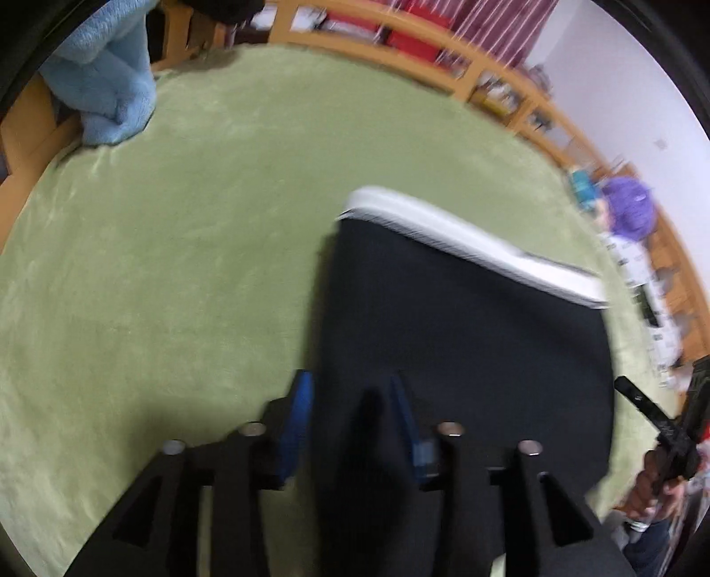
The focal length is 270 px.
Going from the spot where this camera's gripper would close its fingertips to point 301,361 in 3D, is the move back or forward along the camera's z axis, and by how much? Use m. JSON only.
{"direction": "forward", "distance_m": 0.059}

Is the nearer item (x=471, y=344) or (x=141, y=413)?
(x=141, y=413)

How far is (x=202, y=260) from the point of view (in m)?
0.20

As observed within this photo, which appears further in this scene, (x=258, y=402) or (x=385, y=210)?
(x=385, y=210)

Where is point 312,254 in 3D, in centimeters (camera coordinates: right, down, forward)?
(-3.3, -4.7, 23.7)

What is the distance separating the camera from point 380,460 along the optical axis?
0.447 feet

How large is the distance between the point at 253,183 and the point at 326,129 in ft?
0.62

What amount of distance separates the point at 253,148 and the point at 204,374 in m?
0.28

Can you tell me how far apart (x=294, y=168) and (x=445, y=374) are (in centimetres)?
27.1

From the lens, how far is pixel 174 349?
163mm

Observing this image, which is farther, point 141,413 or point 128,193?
point 128,193

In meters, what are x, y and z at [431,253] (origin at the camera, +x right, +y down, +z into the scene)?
(0.063, -0.043, 0.202)

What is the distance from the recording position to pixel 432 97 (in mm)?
646

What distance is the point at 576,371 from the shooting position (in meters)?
0.20

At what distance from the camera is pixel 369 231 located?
193mm

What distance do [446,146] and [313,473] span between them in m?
0.59

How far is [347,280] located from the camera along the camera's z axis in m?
0.18

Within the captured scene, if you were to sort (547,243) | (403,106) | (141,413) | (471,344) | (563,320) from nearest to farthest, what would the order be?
(141,413) → (471,344) → (563,320) → (547,243) → (403,106)

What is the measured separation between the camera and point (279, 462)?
0.07 meters

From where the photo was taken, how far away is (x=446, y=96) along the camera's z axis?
2.353 ft

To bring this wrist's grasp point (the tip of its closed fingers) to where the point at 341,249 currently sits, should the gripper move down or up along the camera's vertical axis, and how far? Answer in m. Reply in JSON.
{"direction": "up", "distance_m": 0.076}

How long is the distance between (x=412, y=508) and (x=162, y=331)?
201mm

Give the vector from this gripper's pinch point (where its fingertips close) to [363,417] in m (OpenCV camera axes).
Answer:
(0.008, 0.027, 0.017)

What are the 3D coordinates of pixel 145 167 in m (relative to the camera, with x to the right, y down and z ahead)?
(-0.245, -0.169, 0.227)

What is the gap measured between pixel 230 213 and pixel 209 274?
0.07 m

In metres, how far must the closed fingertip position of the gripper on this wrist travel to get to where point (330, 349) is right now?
0.04

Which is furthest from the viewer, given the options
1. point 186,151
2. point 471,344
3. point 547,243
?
point 547,243
